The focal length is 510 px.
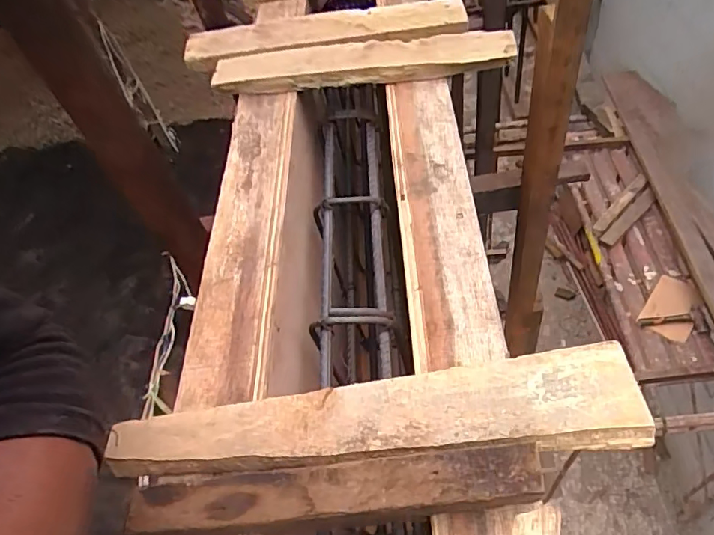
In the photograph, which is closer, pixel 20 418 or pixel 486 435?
pixel 20 418

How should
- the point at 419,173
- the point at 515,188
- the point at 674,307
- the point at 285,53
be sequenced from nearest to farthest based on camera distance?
1. the point at 419,173
2. the point at 285,53
3. the point at 515,188
4. the point at 674,307

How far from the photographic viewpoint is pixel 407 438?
1.014 feet

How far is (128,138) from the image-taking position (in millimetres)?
823

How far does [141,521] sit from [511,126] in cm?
277.7

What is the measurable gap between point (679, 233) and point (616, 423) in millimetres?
2024

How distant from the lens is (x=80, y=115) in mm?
779

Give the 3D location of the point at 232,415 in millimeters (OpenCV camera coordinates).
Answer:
(-81, 99, 342)

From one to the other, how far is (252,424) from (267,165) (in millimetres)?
282

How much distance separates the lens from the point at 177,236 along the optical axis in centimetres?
99.4

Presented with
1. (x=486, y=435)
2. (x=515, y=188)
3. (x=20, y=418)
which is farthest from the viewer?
(x=515, y=188)

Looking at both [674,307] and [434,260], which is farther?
[674,307]

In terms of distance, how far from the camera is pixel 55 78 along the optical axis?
74.2 cm

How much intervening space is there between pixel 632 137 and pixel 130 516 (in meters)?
2.73

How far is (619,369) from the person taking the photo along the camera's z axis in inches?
12.20

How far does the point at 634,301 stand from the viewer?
1.94 metres

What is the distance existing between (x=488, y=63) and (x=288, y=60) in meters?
0.23

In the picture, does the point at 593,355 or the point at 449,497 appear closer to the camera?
the point at 449,497

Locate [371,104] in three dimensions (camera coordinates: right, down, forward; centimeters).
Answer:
(2.0, -19.0, 61.1)

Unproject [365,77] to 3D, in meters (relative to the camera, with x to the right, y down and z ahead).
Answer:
(0.012, -0.211, 0.584)

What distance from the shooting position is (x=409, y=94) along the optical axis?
572 millimetres

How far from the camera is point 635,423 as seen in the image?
285 mm

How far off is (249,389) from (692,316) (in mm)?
1961
